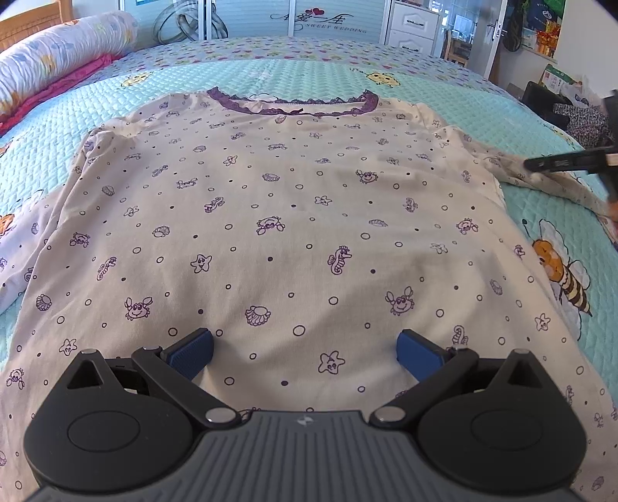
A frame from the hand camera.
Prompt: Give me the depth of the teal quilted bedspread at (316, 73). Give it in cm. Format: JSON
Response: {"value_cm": 47.7}

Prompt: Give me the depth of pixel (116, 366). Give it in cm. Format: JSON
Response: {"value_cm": 7.7}

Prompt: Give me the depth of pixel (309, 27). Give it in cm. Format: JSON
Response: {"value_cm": 150.0}

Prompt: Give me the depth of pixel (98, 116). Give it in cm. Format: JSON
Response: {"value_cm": 35.4}

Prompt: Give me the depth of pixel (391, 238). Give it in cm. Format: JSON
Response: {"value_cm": 18.0}

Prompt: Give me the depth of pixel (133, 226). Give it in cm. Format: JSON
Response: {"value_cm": 18.1}

